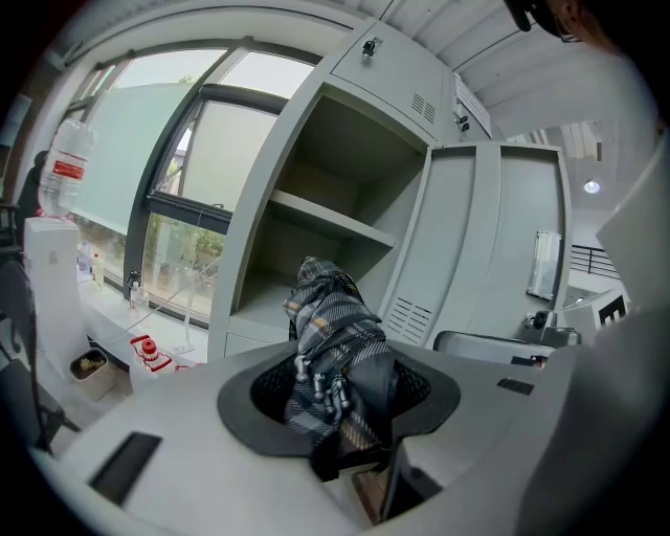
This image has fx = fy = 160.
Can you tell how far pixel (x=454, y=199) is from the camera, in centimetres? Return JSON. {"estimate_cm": 22.4}
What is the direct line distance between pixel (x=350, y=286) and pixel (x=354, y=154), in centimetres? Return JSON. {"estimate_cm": 45.6}
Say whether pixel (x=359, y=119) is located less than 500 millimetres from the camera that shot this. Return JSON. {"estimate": true}
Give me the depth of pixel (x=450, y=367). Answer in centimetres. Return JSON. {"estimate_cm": 5.9}
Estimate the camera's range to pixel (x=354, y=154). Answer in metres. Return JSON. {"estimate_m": 0.408}
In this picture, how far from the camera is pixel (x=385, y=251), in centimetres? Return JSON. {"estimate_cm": 35.3}
